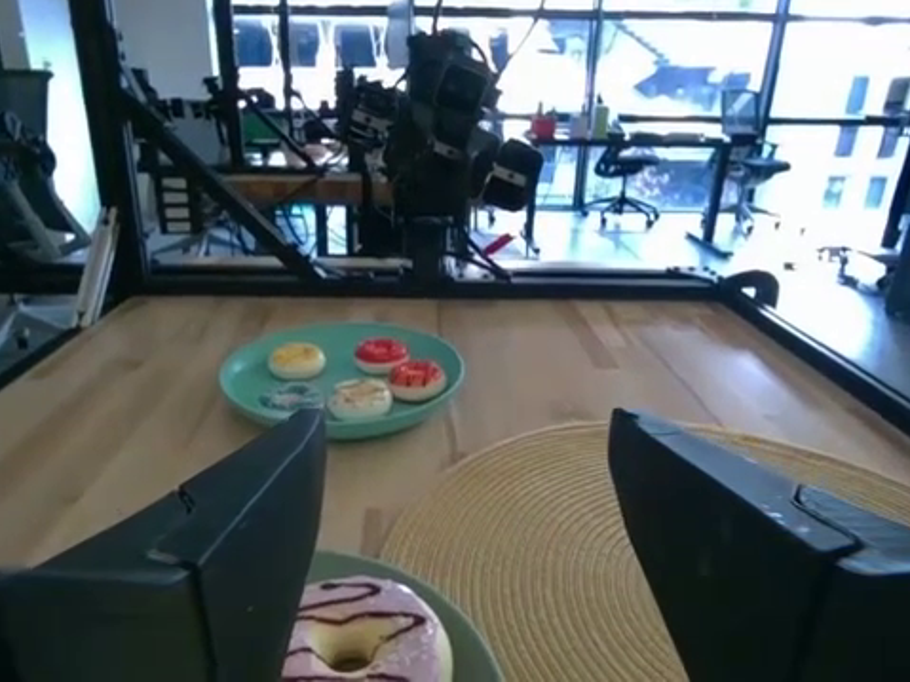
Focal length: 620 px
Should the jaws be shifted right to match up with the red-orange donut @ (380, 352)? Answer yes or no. No.
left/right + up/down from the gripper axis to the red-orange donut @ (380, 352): Shift 4.8 centimetres left and 14.3 centimetres down.
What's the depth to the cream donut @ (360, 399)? It's about 46.0 centimetres away.
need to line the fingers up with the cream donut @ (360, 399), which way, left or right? Left, as far as I can tell.
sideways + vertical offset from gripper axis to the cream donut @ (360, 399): It's 5.8 centimetres left and 14.7 centimetres down.
